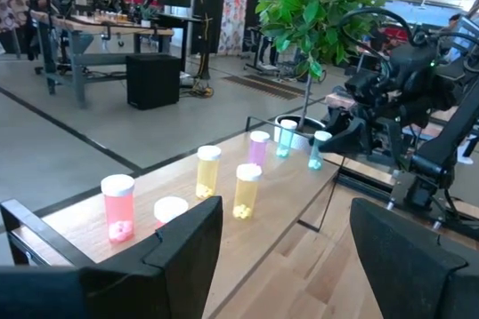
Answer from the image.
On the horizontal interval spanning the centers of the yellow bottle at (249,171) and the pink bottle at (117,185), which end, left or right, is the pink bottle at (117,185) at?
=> left
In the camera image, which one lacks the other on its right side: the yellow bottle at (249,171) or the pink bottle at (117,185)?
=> the yellow bottle
